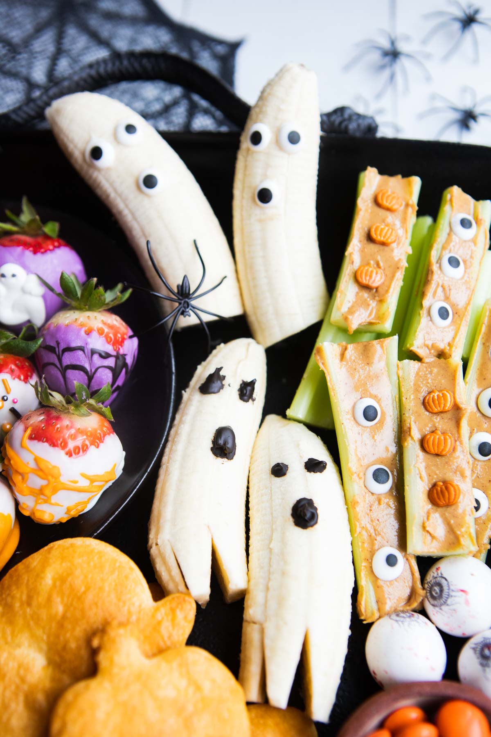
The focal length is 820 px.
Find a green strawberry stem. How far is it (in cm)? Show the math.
Location: (87, 293)
Opposite edges: (38, 278), (125, 300)
Span in the image = √((125 - 38)² + (300 - 278)²) = 90 px
True span ≈ 3.1 cm
Distance = focal length · true span / span in the image = 820 · 3.1 / 90 = 28.2 cm
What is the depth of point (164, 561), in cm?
27.2
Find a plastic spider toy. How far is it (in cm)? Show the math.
Location: (183, 298)
Opposite edges: (147, 240), (210, 346)
Span in the image = √((210 - 147)² + (346 - 240)²) = 123 px
True span ≈ 4.6 cm
Distance = focal length · true span / span in the image = 820 · 4.6 / 123 = 30.7 cm
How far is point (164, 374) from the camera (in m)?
0.303
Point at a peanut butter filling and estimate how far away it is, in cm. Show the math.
Location: (367, 453)
Opposite edges: (356, 342), (389, 612)
Span in the image = √((389 - 356)² + (612 - 342)²) = 272 px
True span ≈ 9.5 cm
Distance = focal length · true span / span in the image = 820 · 9.5 / 272 = 28.6 cm
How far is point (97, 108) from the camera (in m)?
0.309
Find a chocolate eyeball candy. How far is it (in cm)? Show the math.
Location: (405, 650)
Opposite edges: (366, 643), (446, 656)
Span in the image = √((446 - 366)² + (656 - 643)²) = 81 px
True span ≈ 2.6 cm
Distance = focal length · true span / span in the image = 820 · 2.6 / 81 = 26.3 cm
